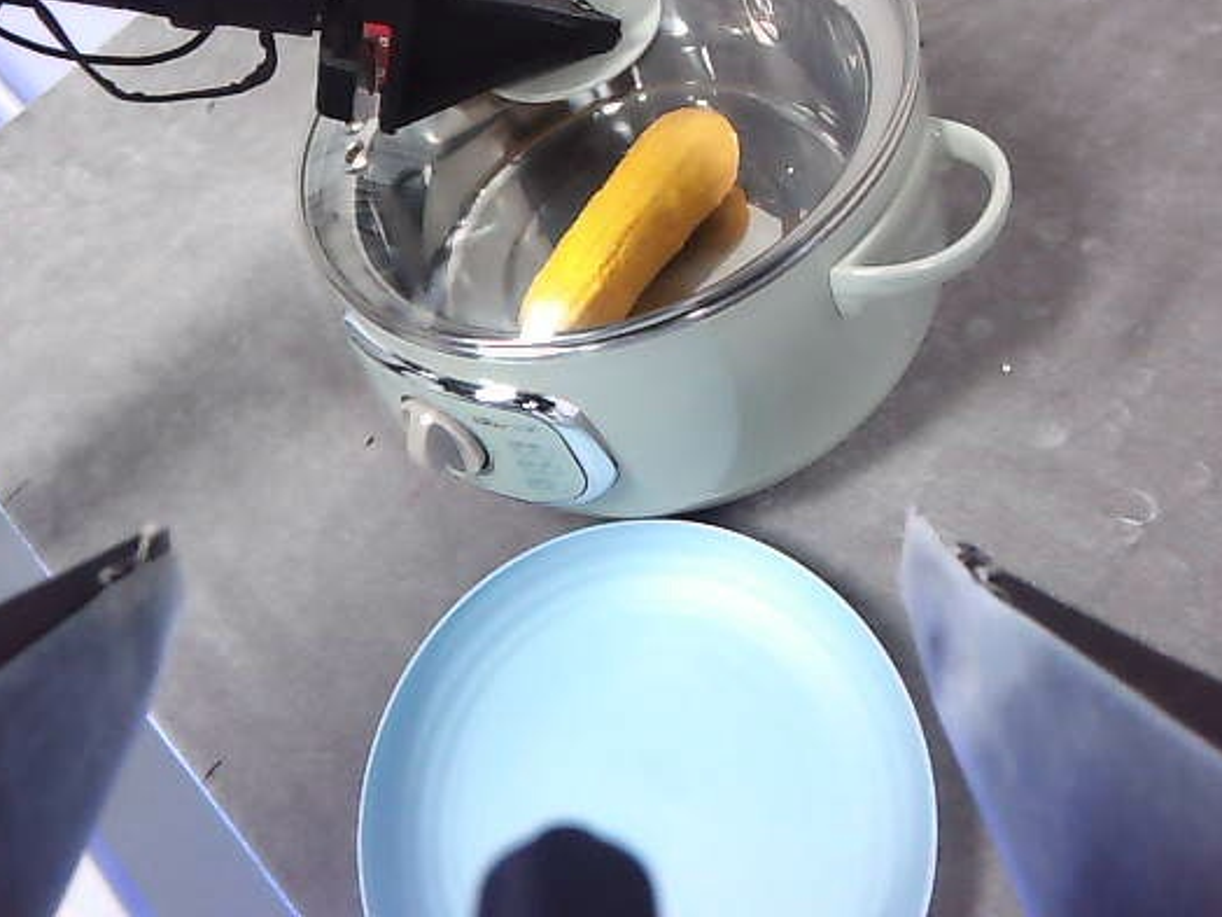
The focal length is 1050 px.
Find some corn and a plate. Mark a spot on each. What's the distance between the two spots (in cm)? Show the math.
Corn: pixel (630, 222), depth ≈ 42.0 cm
Plate: pixel (649, 733), depth ≈ 38.2 cm
Gap across the image ≈ 19.0 cm
Depth gap = 42.0 − 38.2 = 3.8 cm
Total distance = √(gap across the image² + depth gap²) = √(19.0² + 3.8²) = 19.4 cm
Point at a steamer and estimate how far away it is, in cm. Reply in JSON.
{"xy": [719, 404], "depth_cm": 35.3}
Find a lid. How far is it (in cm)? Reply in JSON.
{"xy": [789, 8], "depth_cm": 42.1}
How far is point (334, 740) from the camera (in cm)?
42.8
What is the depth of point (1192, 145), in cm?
45.2
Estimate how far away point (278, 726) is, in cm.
43.9
